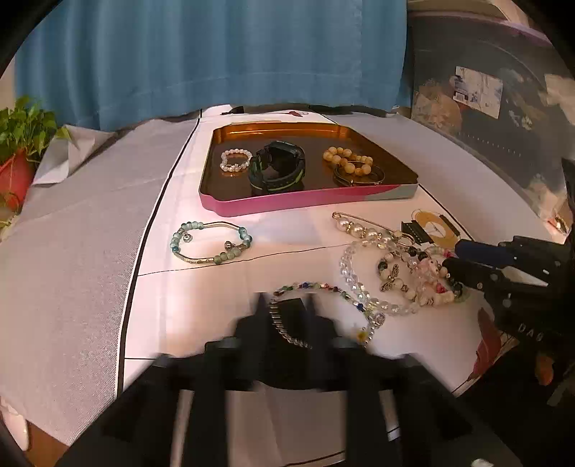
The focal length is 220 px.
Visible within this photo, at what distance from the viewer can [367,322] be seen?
0.12m

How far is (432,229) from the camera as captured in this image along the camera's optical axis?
0.611ft

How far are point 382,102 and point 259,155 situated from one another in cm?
55.7

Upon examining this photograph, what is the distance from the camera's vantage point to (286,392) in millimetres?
93

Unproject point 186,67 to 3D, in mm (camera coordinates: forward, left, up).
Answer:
(378, 248, 439)

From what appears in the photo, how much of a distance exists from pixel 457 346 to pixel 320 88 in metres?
0.58

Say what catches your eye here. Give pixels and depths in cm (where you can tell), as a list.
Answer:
- silver rhinestone bracelet (288, 323)
- amber bead bracelet (347, 158)
- pink-walled tray (288, 205): 19.5 cm
- teal bead bracelet (212, 243)
- clear crystal bracelet (359, 284)
- pearl pin (363, 226): 18.3 cm

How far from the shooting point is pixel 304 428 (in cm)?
7.9

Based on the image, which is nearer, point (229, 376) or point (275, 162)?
point (229, 376)

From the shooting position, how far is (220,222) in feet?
0.59

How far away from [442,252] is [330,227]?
4.25 inches

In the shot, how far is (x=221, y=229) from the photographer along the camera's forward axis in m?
0.18

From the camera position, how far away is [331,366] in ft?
0.24

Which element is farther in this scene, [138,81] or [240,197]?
[138,81]

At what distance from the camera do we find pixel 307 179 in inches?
9.55

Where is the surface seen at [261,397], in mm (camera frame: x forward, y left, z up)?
(91, 12, -76)

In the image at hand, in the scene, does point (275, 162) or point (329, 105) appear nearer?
point (275, 162)

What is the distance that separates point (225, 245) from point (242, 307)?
0.05m
